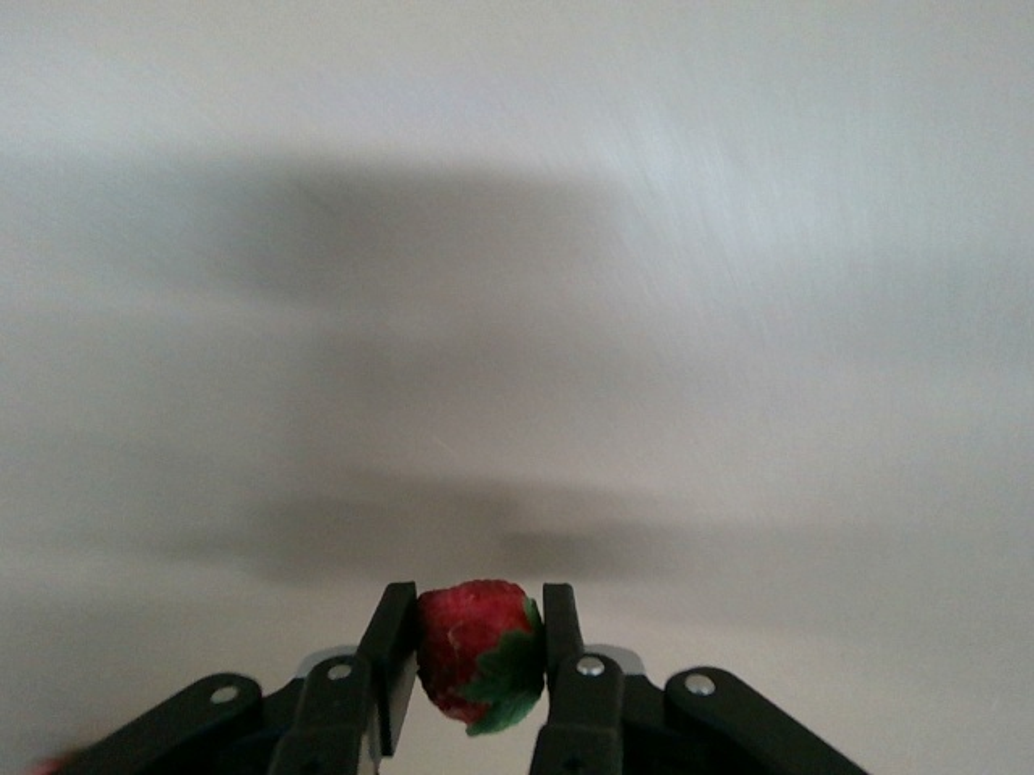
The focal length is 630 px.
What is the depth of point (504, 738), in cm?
21.0
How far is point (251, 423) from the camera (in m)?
0.181
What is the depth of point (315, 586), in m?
0.195
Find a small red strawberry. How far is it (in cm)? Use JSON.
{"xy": [466, 649], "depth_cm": 13.6}
